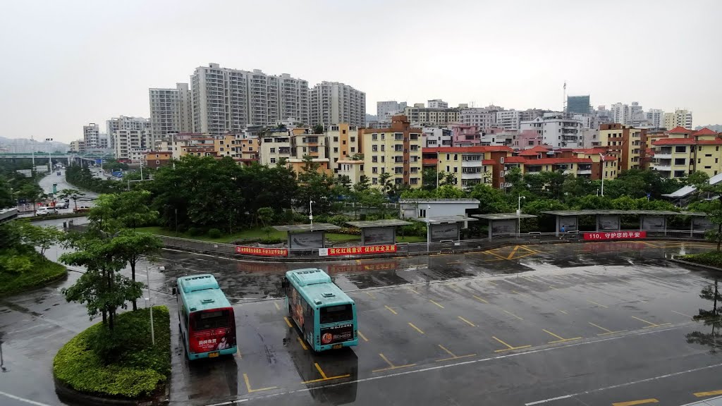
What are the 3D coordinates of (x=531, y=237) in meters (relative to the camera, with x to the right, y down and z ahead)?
(15.35, 3.08, 45.16)

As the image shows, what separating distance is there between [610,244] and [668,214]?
6483 millimetres

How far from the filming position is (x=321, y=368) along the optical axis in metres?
18.4

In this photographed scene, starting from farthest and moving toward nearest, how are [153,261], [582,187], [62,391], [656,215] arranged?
[582,187] → [656,215] → [153,261] → [62,391]

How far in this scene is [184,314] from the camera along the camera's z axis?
19.7 meters

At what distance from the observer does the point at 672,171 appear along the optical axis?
78.1 metres

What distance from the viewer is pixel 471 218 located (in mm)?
43750

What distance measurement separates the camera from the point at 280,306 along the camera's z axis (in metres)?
26.4

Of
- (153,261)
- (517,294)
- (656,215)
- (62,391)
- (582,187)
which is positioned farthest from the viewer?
(582,187)

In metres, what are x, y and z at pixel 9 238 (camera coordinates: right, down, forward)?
(-20.49, 2.08, 29.20)

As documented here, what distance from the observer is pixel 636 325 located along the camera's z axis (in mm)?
22656

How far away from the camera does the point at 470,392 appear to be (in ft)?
54.0

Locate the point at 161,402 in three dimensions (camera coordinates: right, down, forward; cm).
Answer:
(-641, 643, 1611)

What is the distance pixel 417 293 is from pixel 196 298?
13.2 meters

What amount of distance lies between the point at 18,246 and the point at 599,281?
115ft

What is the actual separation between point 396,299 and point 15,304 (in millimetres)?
20878

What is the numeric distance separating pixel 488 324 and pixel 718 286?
16.9 metres

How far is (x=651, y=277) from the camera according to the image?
32.1 m

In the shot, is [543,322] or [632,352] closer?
[632,352]

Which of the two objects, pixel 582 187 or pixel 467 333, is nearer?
pixel 467 333

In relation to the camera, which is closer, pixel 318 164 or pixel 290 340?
pixel 290 340

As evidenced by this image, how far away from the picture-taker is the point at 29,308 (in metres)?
26.8

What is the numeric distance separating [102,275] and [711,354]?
23.5 metres
